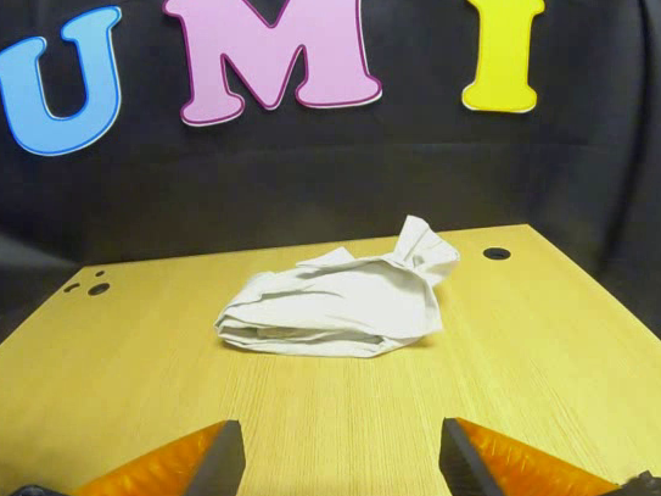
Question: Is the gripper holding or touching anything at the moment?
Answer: No, the gripper isn't holding or touching anything.

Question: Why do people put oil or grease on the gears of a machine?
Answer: Oil or grease reduces friction, so the gears wear more slowly and run more smoothly.

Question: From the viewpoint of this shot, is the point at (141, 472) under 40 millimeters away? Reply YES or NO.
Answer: NO

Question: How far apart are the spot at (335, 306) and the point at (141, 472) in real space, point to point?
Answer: Roughly 452 millimeters in a straight line.

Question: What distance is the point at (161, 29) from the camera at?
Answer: About 546 millimeters from the camera.

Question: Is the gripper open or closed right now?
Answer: It's open

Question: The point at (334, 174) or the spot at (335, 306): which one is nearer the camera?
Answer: I'd say the spot at (335, 306).

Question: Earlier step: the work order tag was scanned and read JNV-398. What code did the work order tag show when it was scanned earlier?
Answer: JNV-398

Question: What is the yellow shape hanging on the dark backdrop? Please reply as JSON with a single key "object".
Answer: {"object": "letter I"}

